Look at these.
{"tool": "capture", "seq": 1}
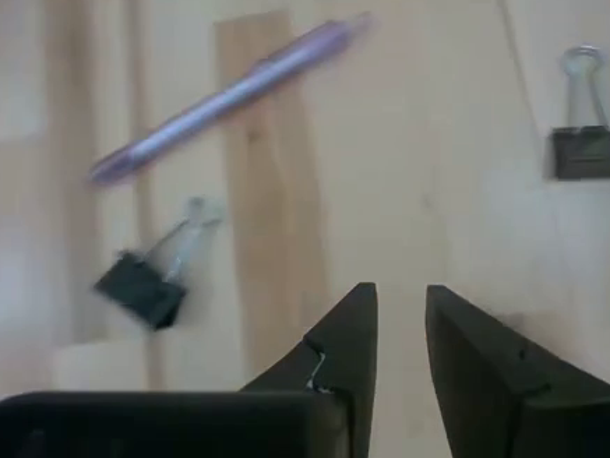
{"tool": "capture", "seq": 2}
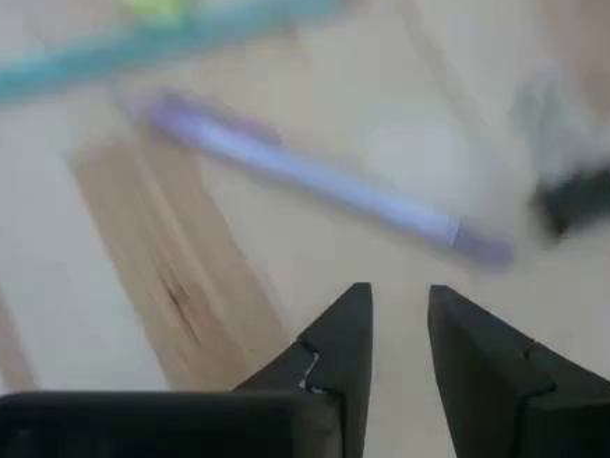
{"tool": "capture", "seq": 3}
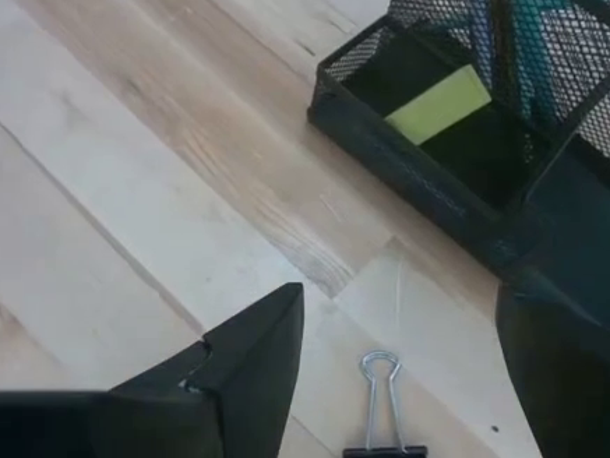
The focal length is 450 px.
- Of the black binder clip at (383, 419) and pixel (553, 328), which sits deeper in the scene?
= black binder clip at (383, 419)
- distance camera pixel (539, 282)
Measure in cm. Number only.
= 20.5
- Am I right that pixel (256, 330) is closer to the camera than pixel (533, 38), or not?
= Yes.
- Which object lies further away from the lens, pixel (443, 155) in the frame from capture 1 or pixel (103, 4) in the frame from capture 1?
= pixel (103, 4) in the frame from capture 1
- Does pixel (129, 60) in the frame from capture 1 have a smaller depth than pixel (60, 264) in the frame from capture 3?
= No.
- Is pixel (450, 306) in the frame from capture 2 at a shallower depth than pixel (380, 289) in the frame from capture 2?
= Yes.
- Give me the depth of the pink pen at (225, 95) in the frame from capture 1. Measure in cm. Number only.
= 20.8
